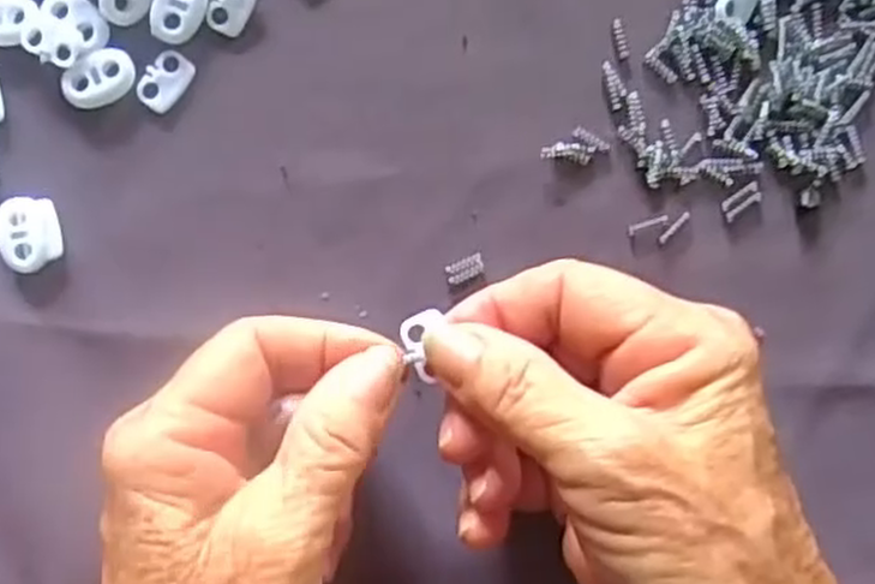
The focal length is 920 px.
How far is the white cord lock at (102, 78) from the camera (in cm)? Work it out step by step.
Edge pixels: (64, 98), (133, 61)
Actual span ~ 2.3 cm
Span in the image = sqrt((133 - 64)**2 + (98 - 61)**2) = 78 px
Distance = focal length * actual span / span in the image = 920 * 2.3 / 78 = 27.1 cm
